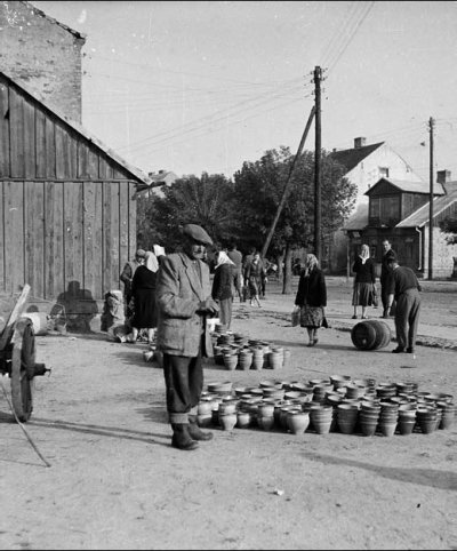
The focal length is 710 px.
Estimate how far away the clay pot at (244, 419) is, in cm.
719.9
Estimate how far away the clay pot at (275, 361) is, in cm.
1107.0
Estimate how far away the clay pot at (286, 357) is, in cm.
1148.0
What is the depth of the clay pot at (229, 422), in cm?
708.2
